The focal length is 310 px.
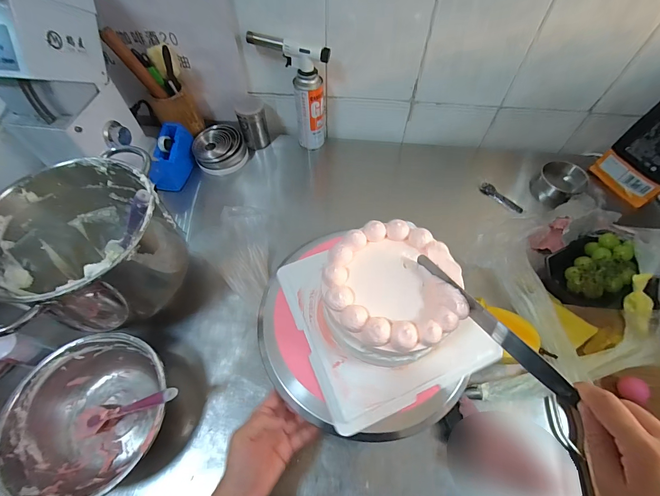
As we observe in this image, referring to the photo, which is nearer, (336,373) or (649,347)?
(336,373)

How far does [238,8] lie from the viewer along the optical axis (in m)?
0.593

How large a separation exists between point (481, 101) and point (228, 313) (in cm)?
70.7

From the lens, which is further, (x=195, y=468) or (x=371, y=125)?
(x=371, y=125)

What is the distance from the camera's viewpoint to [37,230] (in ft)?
1.622

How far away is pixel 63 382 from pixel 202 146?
524 mm

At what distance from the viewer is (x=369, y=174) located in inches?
35.47

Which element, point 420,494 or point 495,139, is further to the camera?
point 495,139

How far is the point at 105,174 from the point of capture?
1.632 feet

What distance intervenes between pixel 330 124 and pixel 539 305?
60.3 cm

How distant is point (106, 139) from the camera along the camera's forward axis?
62.6 cm

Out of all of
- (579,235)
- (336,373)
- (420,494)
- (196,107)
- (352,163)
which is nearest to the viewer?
(336,373)

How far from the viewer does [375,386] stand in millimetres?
379

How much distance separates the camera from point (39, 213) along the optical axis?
48.8 cm

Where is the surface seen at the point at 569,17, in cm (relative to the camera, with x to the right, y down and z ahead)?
(43.1, -41.5, 56.7)

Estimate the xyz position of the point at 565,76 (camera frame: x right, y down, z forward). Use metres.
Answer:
(0.491, -0.356, 0.655)

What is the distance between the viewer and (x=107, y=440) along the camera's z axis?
1.530ft

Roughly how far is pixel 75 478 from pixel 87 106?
614mm

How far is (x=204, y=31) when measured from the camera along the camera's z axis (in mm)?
653

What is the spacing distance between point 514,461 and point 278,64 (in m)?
0.848

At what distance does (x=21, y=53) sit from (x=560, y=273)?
0.977m

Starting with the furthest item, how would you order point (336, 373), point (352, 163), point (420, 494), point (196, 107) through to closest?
point (352, 163) > point (196, 107) > point (420, 494) > point (336, 373)

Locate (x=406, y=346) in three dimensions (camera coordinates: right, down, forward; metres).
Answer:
(0.074, 0.097, 0.307)
